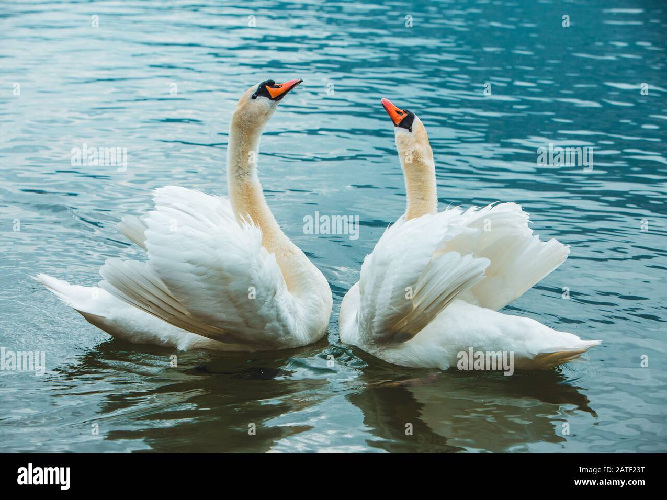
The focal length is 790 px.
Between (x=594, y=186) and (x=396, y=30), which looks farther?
(x=396, y=30)

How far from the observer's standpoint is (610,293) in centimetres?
764

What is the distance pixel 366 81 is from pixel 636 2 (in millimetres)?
16491

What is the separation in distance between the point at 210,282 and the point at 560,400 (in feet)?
8.79

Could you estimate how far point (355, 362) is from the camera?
21.0ft

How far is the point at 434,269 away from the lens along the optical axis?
225 inches

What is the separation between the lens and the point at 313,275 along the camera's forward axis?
22.4 ft

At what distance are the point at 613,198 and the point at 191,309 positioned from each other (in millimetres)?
6641

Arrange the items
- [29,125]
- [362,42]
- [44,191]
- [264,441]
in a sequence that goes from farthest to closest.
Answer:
[362,42] > [29,125] > [44,191] > [264,441]

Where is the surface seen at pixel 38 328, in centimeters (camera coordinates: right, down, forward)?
(-255, 68, 685)

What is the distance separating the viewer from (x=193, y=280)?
18.4ft

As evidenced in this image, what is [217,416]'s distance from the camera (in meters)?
5.51

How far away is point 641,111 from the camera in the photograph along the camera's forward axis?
14.8 metres

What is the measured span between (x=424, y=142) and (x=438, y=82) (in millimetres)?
10607

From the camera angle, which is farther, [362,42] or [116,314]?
[362,42]

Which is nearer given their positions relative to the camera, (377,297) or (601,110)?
(377,297)

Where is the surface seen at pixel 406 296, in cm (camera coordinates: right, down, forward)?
(52, 33, 565)

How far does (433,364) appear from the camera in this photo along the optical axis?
6.16 metres

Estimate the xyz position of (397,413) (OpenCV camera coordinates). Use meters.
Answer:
(0.45, 1.16, 5.62)

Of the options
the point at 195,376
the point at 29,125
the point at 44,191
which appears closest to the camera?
the point at 195,376

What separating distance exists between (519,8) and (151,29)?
43.7 feet

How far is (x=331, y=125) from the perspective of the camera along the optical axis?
13.8m

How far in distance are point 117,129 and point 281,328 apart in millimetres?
8144
